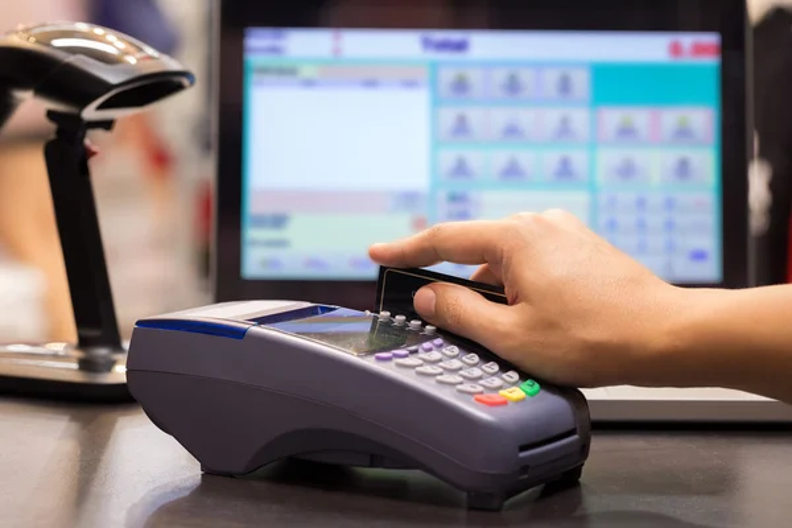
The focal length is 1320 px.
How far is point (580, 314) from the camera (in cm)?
54.6
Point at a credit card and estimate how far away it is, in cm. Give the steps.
Pixel: (415, 280)
Opposite edges: (376, 289), (502, 288)
Span in the image = √((502 − 376)² + (289 − 288)²) = 126 px
Real span ≈ 5.8 cm
Distance from the camera = focal length × real span ÷ span in the image = 1320 × 5.8 ÷ 126 = 60.8 cm
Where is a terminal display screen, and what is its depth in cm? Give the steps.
Pixel: (478, 143)
Opposite edges: (244, 147), (720, 139)
Span in the image = √((720 − 244)² + (147 − 139)²) = 476 px
Real span ≈ 31.4 cm
Distance from the camera = focal length × real span ÷ span in the image = 1320 × 31.4 ÷ 476 = 87.1 cm
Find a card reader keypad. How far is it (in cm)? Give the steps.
Pixel: (460, 370)
Opposite edges: (376, 354), (533, 396)
Span in the image = √((533 − 376)² + (396 − 354)²) = 163 px
Real span ≈ 6.6 cm
Distance from the camera = focal length × real span ÷ span in the image = 1320 × 6.6 ÷ 163 = 53.4 cm
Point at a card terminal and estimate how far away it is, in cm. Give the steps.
Pixel: (353, 396)
Opposite edges: (131, 357), (586, 436)
Span in the image = √((586 − 131)² + (436 − 357)²) = 462 px
Real span ≈ 18.8 cm
Distance from the camera = focal length × real span ÷ span in the image = 1320 × 18.8 ÷ 462 = 53.7 cm
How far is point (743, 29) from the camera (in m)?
0.875
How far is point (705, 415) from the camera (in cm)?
66.6
